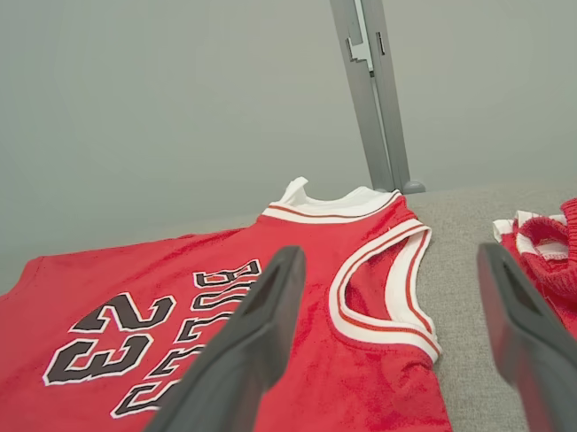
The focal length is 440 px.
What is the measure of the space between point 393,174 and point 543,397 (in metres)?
0.71

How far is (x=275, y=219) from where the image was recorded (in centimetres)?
43.8

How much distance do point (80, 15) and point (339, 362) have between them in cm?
73.2

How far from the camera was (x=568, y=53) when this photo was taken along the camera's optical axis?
0.58 m

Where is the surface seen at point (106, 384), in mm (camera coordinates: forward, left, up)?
(315, 119, -113)

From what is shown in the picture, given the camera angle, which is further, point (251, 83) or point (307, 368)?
point (251, 83)

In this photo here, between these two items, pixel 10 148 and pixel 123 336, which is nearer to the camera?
pixel 123 336

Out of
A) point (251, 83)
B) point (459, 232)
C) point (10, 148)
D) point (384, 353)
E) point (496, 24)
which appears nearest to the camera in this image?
point (384, 353)

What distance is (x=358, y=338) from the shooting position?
9.97 inches

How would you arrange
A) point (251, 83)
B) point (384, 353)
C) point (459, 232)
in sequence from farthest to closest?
point (251, 83) → point (459, 232) → point (384, 353)

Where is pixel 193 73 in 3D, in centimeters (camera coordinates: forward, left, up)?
(75.1, 14.9, 23.3)

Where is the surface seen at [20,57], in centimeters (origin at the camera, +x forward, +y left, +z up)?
(81.5, 44.2, 26.6)

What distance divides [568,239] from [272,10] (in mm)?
565

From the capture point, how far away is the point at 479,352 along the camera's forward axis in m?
0.24

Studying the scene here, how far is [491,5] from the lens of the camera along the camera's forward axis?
0.58 metres

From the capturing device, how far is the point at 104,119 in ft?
2.74

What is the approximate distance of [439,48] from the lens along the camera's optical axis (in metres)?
0.63

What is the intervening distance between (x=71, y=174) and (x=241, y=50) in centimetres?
43.0

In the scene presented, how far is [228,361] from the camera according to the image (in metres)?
0.08

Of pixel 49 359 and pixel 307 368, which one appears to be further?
pixel 49 359

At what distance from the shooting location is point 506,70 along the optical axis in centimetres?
61.5

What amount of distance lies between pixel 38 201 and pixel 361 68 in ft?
2.29

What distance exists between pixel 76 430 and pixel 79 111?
2.222 feet
